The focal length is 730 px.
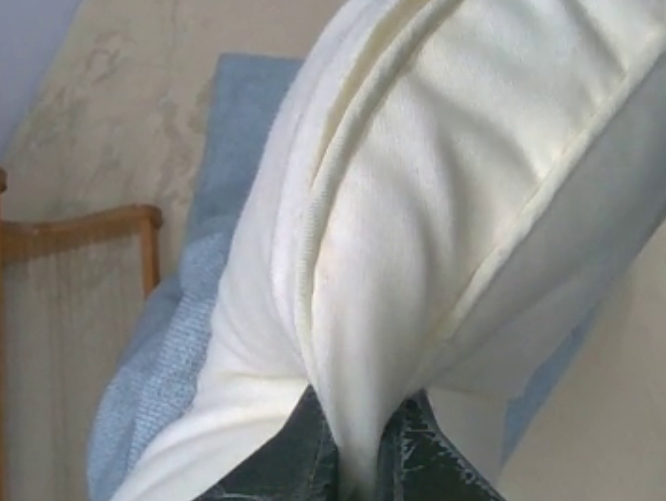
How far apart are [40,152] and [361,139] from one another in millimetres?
672

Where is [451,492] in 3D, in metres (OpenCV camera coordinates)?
(0.014, 0.028, 0.082)

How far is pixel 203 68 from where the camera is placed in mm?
686

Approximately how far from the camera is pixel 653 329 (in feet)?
1.662

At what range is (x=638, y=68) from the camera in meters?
0.118

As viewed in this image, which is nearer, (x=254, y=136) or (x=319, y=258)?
(x=319, y=258)

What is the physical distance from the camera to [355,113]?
0.388 feet

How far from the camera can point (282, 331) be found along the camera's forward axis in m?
0.126

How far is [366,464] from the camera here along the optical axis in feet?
0.355

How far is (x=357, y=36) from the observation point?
0.424 feet

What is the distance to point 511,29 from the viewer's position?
122 millimetres

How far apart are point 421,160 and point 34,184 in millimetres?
670

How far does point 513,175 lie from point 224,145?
1.793 feet

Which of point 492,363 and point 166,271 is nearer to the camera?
point 492,363

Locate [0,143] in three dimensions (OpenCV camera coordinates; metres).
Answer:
(-0.318, -0.103, 0.739)

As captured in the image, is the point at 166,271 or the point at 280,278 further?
the point at 166,271

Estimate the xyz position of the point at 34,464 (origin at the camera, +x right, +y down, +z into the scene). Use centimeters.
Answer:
(-25.2, 18.2, 64.5)

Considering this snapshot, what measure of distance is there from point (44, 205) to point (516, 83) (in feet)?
2.163

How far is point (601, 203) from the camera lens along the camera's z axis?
0.121 metres

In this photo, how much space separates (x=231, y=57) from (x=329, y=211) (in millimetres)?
585

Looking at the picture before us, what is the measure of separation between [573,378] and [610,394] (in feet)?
0.095
